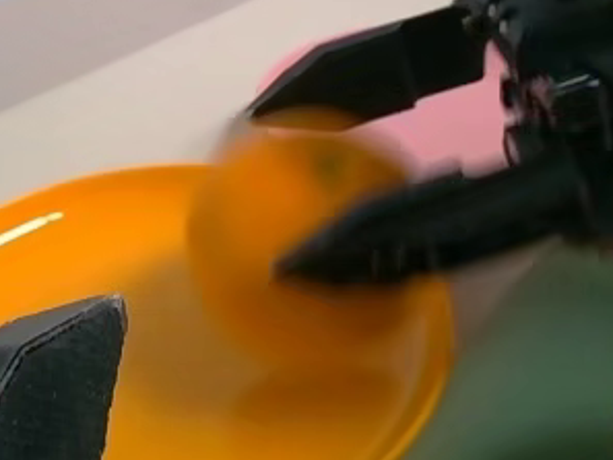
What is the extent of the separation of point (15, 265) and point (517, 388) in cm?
19.1

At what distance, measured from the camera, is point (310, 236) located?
0.209 m

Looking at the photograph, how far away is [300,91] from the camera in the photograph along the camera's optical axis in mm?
258

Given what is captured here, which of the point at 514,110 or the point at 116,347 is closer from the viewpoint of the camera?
the point at 116,347

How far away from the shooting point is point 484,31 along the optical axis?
0.241 m

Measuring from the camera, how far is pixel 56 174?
0.384 m

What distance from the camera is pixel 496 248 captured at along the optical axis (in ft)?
0.638

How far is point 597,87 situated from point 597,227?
3.4 cm

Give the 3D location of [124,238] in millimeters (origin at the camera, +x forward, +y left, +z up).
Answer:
(325, 72, -4)

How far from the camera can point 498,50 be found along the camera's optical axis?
0.226 meters

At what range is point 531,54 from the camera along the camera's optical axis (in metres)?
0.203

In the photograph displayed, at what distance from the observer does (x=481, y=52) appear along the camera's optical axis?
0.254m

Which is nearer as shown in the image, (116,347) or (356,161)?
(116,347)

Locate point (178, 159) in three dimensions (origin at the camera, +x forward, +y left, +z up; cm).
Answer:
(38.8, 6.0, 3.3)

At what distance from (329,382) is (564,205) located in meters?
0.093

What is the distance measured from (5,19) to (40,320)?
0.565m

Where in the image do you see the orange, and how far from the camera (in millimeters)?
(292, 238), 216 millimeters

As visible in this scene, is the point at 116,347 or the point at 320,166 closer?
the point at 116,347
